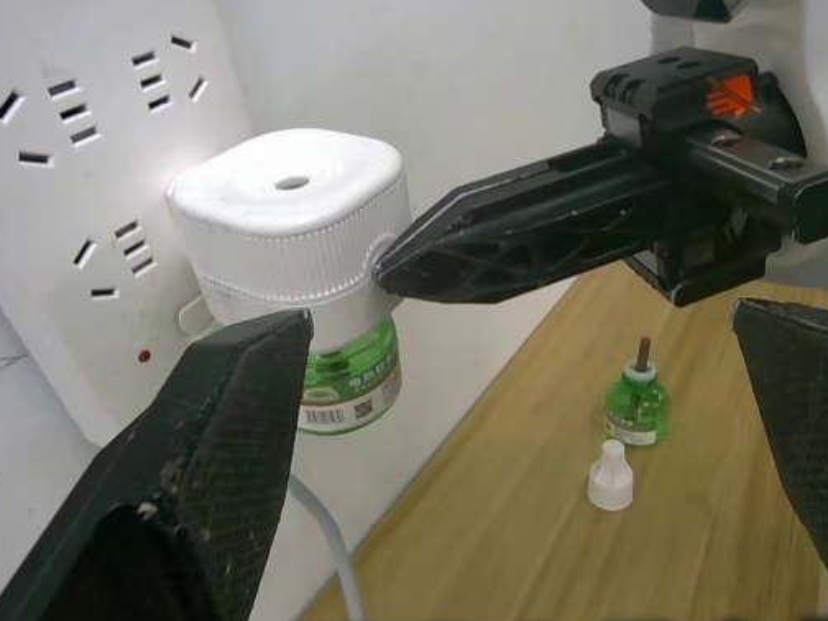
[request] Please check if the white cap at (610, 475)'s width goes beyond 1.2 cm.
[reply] yes
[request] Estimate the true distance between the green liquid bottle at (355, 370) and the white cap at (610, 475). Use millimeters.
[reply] 262 mm
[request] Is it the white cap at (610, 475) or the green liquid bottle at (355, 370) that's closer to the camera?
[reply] the green liquid bottle
